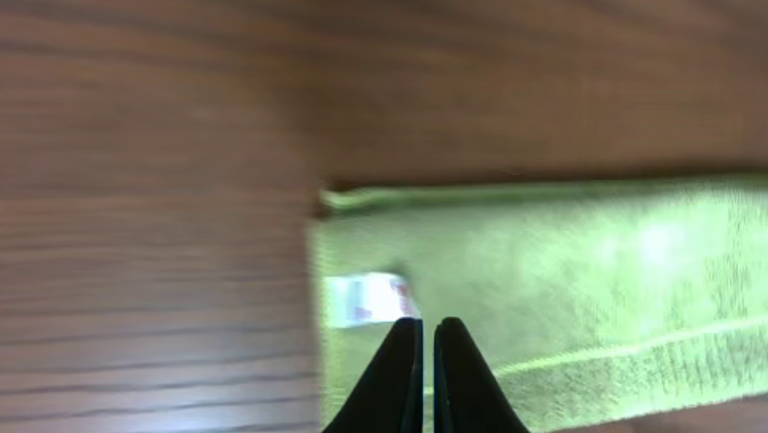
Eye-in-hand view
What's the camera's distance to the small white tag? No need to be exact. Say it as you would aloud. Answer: two hundred thirty millimetres
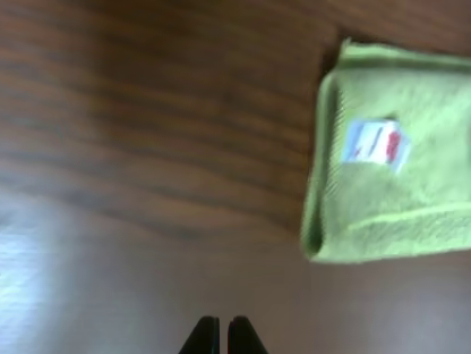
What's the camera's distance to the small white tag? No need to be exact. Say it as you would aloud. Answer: one hundred ninety-one millimetres
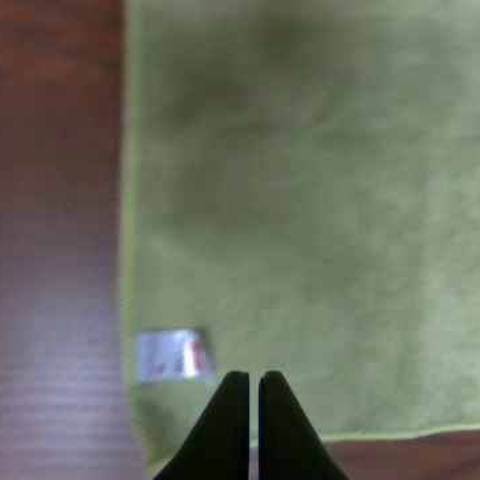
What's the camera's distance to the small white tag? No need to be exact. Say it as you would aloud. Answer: one hundred ninety-eight millimetres
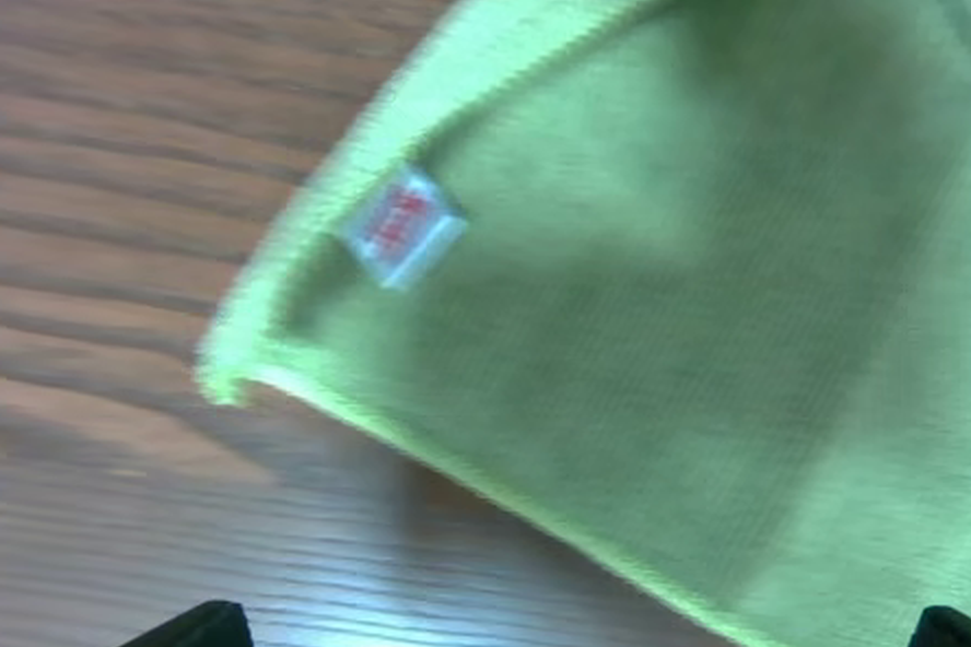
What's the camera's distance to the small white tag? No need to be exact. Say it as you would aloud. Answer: one hundred fifty-five millimetres
